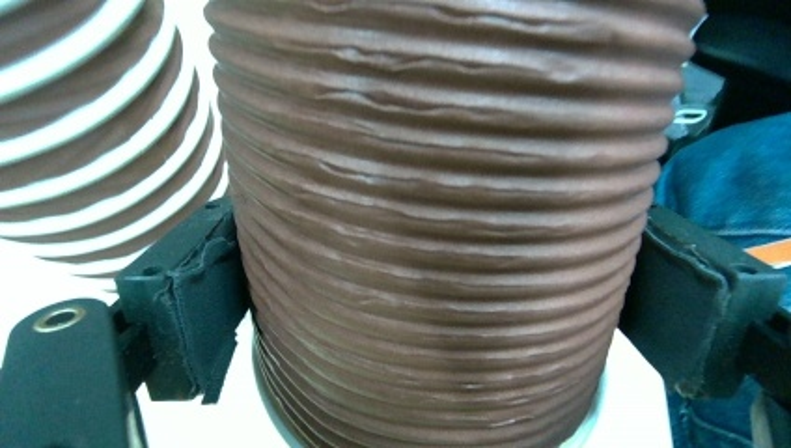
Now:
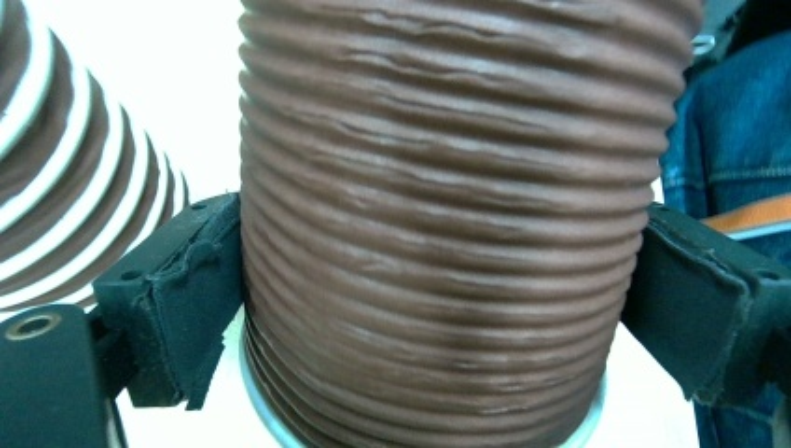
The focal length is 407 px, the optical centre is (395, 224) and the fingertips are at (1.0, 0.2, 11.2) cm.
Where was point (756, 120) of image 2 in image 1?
[716, 191]
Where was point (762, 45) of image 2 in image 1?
[728, 132]
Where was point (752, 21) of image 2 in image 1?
[729, 107]
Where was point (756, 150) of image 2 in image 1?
[716, 214]
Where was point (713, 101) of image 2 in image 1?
[685, 174]
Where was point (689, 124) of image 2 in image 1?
[668, 190]
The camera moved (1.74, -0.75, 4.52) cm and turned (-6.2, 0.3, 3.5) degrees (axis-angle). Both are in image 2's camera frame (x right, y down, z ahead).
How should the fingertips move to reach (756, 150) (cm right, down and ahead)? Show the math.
Match in image 1: (716, 214)
Lens distortion: small
With the camera's turn undone = (716, 214) rotated by (6.2, -0.3, -3.5) degrees = (714, 150)
Parallax in x = 714 − 756 = -42 px
Pixels from centre = 714 − 395 = 319 px
Depth = (focal length × move right − pixels from centre × move ahead) ÷ parallax = (407 × 1.74 − 319 × 4.52) ÷ (-42) = (708.18 − 1441.88) ÷ (-42) = -733.7 ÷ (-42) = 17.5 cm
Right of the camera ≈ 15.7 cm
Down from the camera ≈ -3.2 cm
Offset = (right, down, depth) − fingertips = (15.7, -3.2, 17.5) − (1.0, 0.2, 11.2) = (14.7, -3.4, 6.3) cm
If I closed now, would that point be between the fingertips? no
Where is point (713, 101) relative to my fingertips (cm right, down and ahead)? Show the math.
Match in image 1: (685, 174)
Lens distortion: small
With the camera's turn undone = (685, 174) rotated by (6.2, -0.3, -3.5) degrees = (683, 111)
Parallax in x = 683 − 713 = -30 px
Pixels from centre = 683 − 395 = 288 px
Depth = (focal length × move right − pixels from centre × move ahead) ÷ parallax = (407 × 1.74 − 288 × 4.52) ÷ (-30) = (708.18 − 1301.76) ÷ (-30) = -593.58 ÷ (-30) = 19.8 cm
Right of the camera ≈ 15.7 cm
Down from the camera ≈ -6.0 cm
Offset = (right, down, depth) − fingertips = (15.7, -6.0, 19.8) − (1.0, 0.2, 11.2) = (14.7, -6.2, 8.6) cm
If I closed now, would that point be between the fingertips? no
